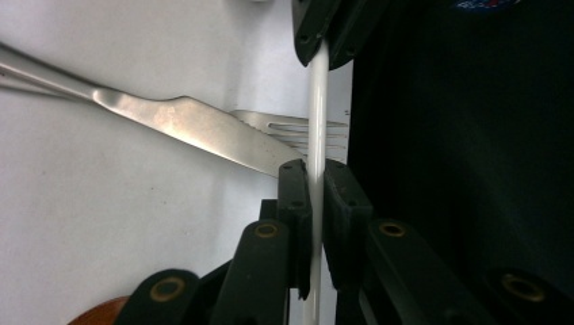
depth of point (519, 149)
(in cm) 17.9 centimeters
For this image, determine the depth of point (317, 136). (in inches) 3.5 inches
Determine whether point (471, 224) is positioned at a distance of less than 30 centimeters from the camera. yep
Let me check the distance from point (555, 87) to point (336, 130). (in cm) 14.3 centimeters
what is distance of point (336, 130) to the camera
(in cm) 16.0 centimeters
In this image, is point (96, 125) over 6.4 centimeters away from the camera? yep
